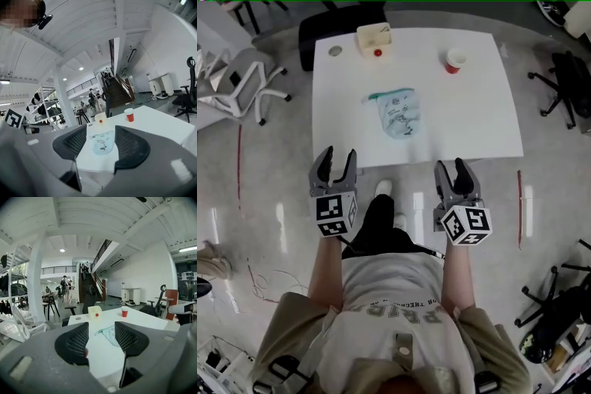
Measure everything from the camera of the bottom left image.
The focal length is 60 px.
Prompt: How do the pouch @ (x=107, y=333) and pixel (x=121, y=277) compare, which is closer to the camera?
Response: pouch @ (x=107, y=333)

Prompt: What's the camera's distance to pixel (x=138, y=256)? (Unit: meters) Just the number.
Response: 2.110

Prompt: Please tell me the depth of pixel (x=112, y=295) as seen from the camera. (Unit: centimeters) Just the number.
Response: 508.5

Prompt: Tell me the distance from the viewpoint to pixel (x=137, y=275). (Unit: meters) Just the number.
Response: 2.400

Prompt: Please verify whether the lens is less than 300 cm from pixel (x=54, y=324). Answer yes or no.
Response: Yes.

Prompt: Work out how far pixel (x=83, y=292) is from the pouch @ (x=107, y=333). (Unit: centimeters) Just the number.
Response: 372.0

